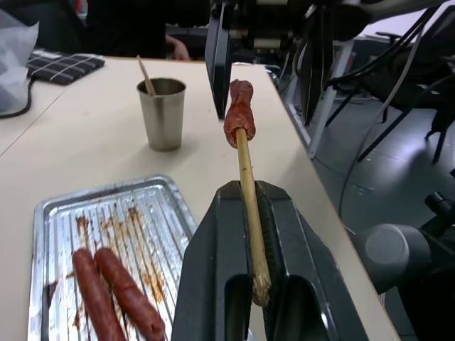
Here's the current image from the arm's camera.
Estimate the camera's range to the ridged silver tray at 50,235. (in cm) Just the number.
26.0
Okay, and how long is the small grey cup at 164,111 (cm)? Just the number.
9.8
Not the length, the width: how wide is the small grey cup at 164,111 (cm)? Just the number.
5.1
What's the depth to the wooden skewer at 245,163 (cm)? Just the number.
10.3
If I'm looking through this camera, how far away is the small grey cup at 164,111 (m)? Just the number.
0.355
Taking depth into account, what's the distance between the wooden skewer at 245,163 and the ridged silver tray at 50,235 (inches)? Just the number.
9.4
